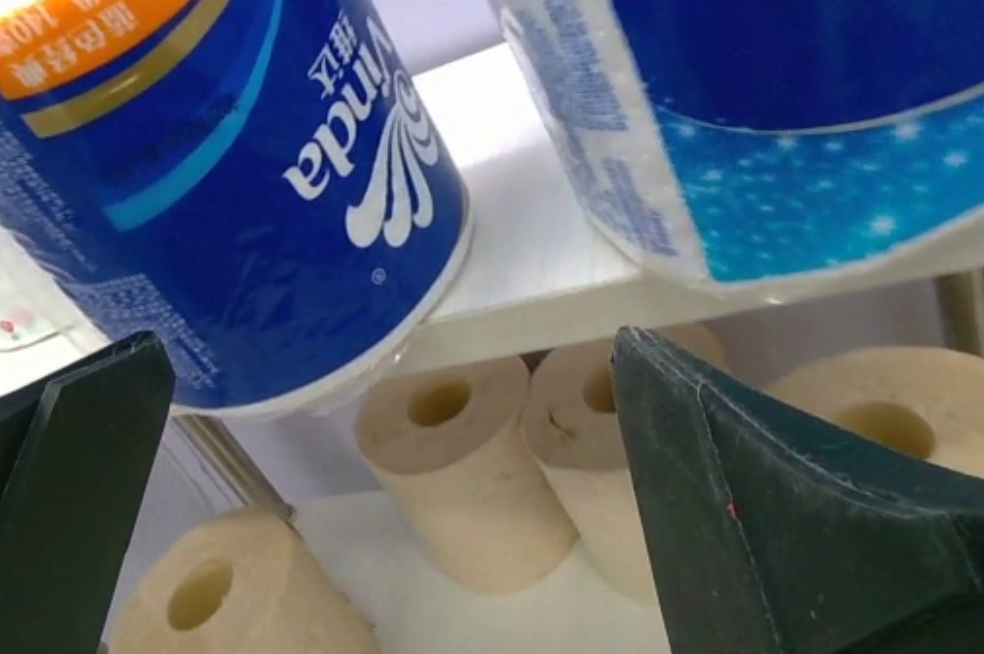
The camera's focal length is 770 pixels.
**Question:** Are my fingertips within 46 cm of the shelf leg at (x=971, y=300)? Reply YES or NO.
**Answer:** YES.

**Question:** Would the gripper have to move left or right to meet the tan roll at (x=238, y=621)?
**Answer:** left

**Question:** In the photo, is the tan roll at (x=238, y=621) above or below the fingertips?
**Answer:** Below.

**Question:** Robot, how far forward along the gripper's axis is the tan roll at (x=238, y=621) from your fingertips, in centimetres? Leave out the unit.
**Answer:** 1.9

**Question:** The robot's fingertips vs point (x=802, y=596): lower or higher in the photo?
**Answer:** Higher.

